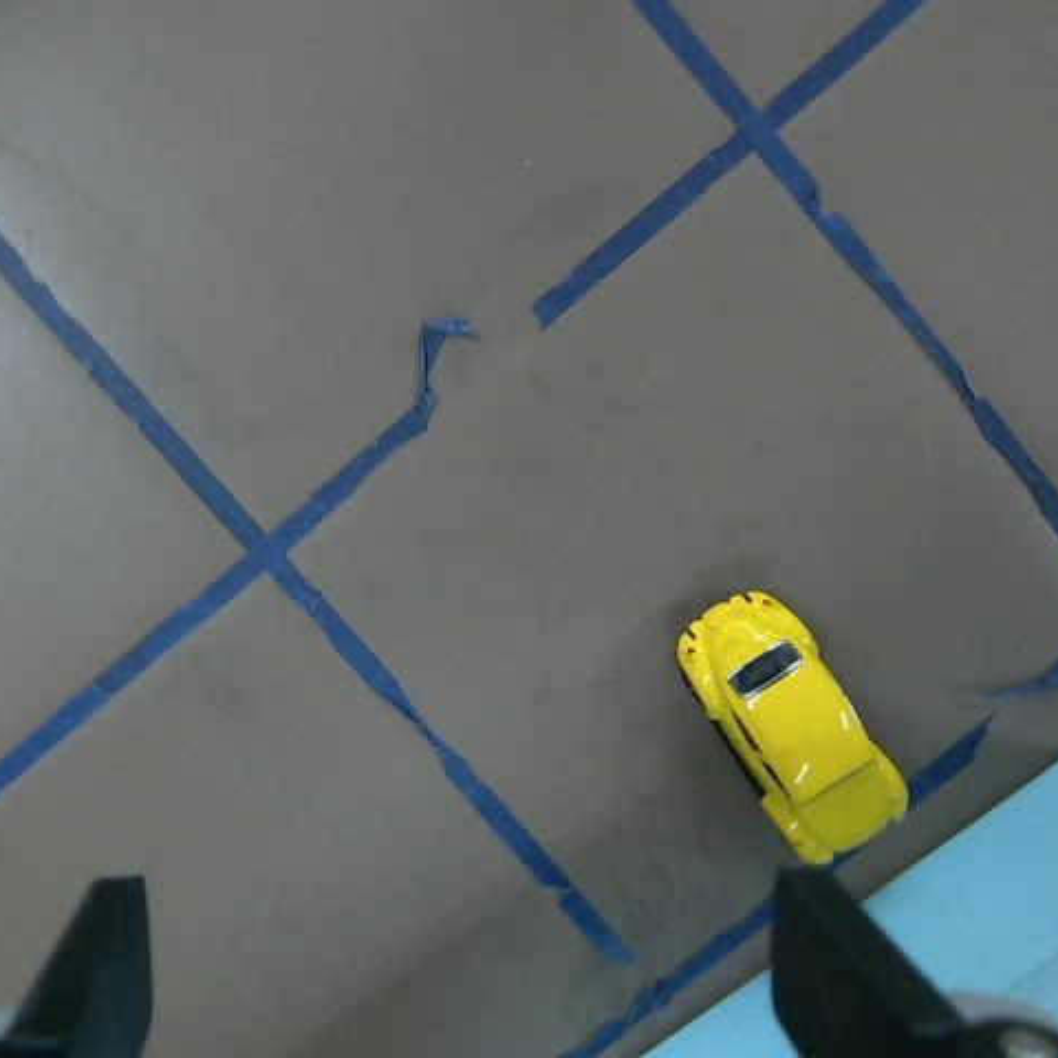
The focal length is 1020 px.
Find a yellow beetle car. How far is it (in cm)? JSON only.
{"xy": [759, 677], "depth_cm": 36.2}
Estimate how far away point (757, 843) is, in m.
0.40
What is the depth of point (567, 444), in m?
0.39
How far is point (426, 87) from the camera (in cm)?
37.0
